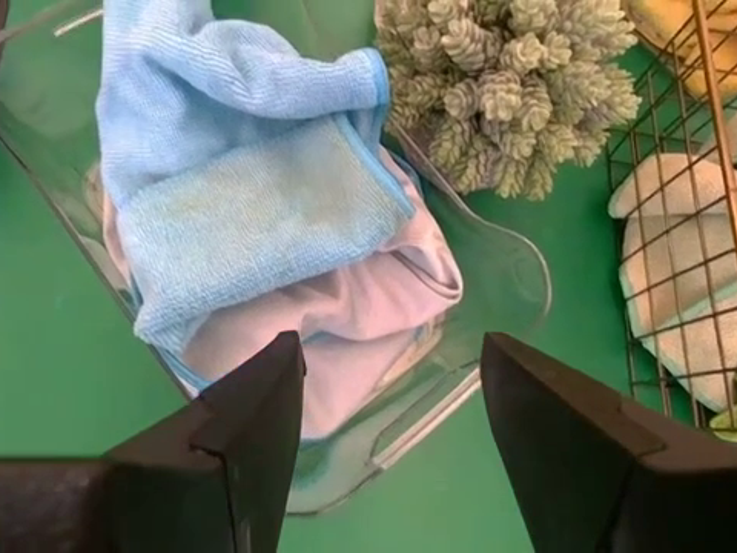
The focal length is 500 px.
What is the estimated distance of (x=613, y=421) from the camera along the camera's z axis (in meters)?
0.067

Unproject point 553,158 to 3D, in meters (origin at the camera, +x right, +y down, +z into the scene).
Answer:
(0.099, -0.063, 0.271)

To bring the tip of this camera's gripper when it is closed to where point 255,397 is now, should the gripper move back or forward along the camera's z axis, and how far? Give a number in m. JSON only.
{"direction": "back", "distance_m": 0.037}

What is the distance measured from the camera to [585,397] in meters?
0.075

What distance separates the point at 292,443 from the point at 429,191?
216 millimetres

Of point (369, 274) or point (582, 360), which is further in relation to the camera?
point (582, 360)

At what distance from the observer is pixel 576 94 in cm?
25.5

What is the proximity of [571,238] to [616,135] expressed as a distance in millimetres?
102

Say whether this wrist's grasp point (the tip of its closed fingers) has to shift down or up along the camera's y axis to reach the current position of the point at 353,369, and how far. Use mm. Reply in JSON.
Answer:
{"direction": "down", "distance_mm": 35}

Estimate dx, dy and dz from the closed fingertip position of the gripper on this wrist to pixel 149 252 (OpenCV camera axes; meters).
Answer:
(-0.095, -0.029, 0.089)

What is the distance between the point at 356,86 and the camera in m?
0.203

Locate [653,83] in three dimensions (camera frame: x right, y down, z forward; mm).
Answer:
(236, -160, 422)

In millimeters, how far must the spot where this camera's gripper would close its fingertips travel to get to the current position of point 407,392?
209

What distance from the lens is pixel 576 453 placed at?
0.238 ft

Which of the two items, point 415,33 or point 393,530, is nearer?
point 415,33

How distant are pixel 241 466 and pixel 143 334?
0.496 feet

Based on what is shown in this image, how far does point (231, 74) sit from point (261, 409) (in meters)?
0.168

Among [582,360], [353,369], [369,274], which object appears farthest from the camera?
[582,360]

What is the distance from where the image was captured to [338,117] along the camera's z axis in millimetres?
218

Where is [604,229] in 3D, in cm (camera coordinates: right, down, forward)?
(17.6, -3.5, 37.9)

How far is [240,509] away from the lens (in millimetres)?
62

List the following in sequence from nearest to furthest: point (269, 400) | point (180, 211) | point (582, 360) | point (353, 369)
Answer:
point (269, 400)
point (180, 211)
point (353, 369)
point (582, 360)

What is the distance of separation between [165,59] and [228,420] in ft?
0.591

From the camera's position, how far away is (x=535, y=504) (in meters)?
0.086

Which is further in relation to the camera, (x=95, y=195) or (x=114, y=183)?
(x=95, y=195)

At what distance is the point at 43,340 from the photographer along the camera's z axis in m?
0.284

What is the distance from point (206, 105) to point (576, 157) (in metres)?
0.201
